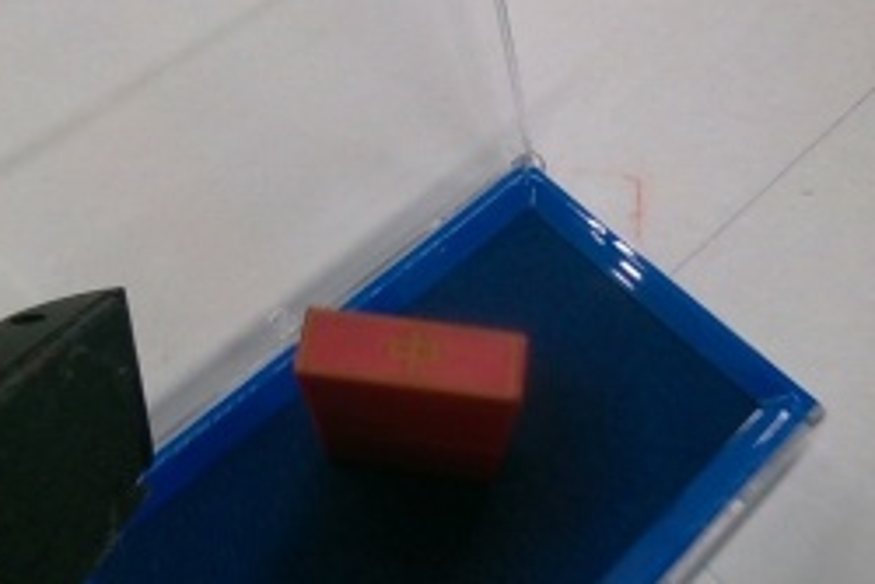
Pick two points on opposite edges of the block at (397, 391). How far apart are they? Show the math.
Physical span ≈ 3.3 cm
Opposite edges: (295, 376), (520, 409)
Span in pixels = √((520 - 295)² + (409 - 376)²) = 227 px
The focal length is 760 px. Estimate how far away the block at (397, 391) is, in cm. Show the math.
Depth = focal length × physical span / span in pixels = 760 × 3.3 / 227 = 11.0 cm
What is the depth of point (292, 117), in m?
0.20
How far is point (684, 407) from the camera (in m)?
0.15
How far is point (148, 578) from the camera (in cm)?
13.5
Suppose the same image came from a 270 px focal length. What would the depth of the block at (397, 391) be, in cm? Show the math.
Depth = focal length × physical span / span in pixels = 270 × 3.3 / 227 = 3.9 cm
